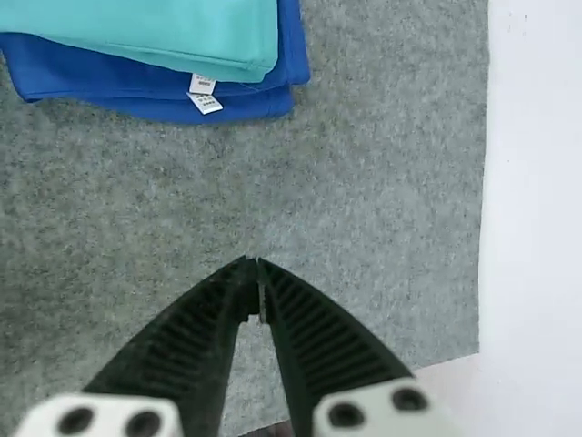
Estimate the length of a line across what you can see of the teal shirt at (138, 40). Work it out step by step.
True size ≈ 11.8 cm
Endpoints: (53, 40), (276, 40)
Size in the image = 276 − 53 = 223 px
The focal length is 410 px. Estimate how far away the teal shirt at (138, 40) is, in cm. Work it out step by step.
Distance from the camera = focal length × true size ÷ size in the image = 410 × 11.8 ÷ 223 = 21.7 cm
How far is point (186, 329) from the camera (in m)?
0.10
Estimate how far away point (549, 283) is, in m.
0.38
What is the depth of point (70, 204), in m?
0.24
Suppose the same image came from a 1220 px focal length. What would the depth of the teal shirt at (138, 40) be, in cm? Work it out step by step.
Distance from the camera = focal length × true size ÷ size in the image = 1220 × 11.8 ÷ 223 = 64.6 cm
